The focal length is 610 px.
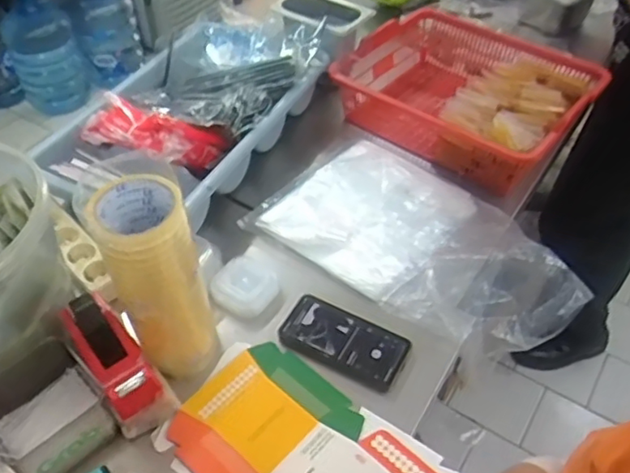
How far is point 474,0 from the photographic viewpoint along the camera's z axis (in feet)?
4.70

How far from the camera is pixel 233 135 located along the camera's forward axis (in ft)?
3.12

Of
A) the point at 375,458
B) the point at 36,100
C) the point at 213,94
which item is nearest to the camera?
the point at 375,458

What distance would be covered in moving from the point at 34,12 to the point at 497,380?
6.877ft

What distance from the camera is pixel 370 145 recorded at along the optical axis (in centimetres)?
105.1

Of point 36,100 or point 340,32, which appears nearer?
point 340,32

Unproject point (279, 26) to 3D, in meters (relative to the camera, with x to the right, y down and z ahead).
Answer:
(-0.067, -0.394, 1.137)

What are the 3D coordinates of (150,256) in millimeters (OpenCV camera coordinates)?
(-159, 20, 587)

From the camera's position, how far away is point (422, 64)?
1262 millimetres

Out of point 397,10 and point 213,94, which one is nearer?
point 213,94

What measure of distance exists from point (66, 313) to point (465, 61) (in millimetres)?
921

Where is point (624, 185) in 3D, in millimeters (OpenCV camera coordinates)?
(685, -113, 1349)

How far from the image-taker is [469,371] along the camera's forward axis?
1694mm

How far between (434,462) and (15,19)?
2300mm

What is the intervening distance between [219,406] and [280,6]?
745 millimetres

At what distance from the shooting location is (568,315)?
0.75 m

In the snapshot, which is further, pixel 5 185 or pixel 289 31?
pixel 289 31

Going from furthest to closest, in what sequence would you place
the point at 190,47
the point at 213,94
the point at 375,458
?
1. the point at 190,47
2. the point at 213,94
3. the point at 375,458

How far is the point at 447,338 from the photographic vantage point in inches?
31.04

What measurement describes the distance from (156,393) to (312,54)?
662mm

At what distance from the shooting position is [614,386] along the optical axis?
69.38 inches

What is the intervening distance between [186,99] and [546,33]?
0.83 meters

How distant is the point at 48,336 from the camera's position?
0.71 m
